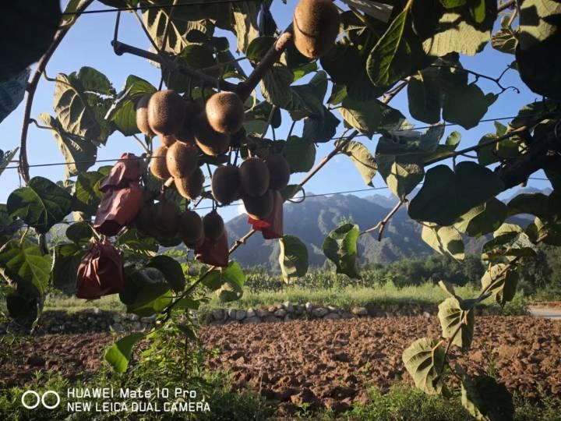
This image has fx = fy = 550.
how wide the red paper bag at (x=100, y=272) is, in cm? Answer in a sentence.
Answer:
The real width of the red paper bag at (x=100, y=272) is roughly 8 cm.
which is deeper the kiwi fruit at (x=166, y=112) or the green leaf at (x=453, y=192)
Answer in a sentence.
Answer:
Between the kiwi fruit at (x=166, y=112) and the green leaf at (x=453, y=192), the object deeper in the scene is the green leaf.
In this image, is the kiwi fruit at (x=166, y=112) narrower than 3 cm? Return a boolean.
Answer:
false
